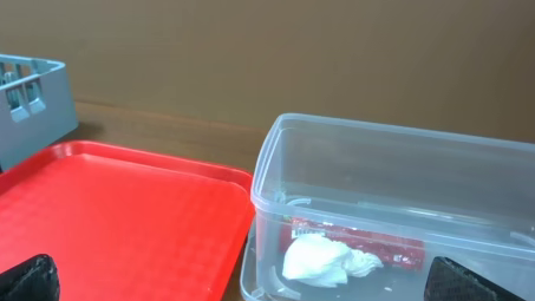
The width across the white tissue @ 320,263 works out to 6.0 cm.
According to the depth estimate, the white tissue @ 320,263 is 28.8 cm from the camera.
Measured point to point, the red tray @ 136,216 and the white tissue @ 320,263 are 20.8 cm apart.
